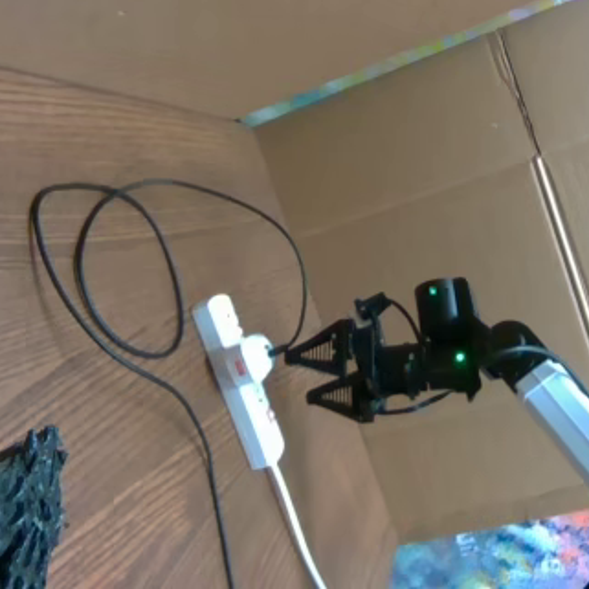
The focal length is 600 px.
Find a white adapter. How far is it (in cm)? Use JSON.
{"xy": [241, 360], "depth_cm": 65.9}
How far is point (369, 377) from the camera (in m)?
0.669
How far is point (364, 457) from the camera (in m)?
1.052
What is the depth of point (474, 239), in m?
1.008
